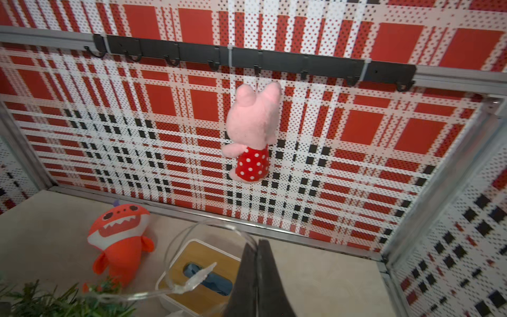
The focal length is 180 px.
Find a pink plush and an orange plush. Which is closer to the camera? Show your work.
Pink plush: at (252, 117), depth: about 32.0 cm
Orange plush: at (117, 231), depth: about 42.3 cm
Compare the depths: 32.0 < 42.3
Closer: pink plush
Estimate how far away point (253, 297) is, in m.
0.065
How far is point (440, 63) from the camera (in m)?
0.306
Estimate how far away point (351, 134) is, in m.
0.402
